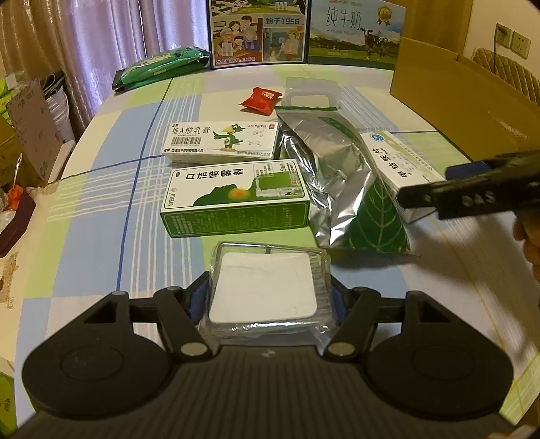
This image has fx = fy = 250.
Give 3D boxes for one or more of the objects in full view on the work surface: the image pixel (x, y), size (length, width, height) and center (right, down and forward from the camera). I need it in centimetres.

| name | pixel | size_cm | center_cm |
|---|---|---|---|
| green white medicine box | [240, 197] | [11.1, 5.5, 2.9] | [-2.9, -1.7, 20.6] |

